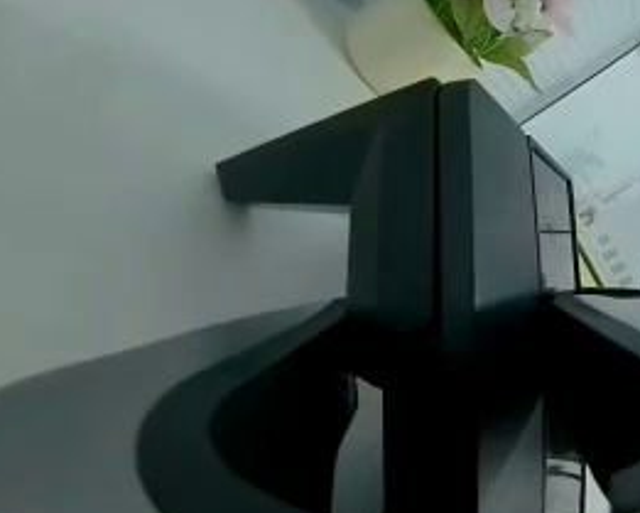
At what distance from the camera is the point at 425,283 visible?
0.282ft

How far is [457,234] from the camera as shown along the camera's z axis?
0.262ft

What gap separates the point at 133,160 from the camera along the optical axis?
0.14 metres

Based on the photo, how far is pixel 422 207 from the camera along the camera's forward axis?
8.4 cm

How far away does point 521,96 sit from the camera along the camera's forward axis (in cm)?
51.5

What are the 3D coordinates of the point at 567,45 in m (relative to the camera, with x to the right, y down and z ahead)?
(0.367, -0.307, 0.410)

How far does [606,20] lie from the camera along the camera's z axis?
36.0cm

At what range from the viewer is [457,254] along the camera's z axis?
0.264 feet

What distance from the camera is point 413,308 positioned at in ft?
0.29

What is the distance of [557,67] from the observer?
458 millimetres
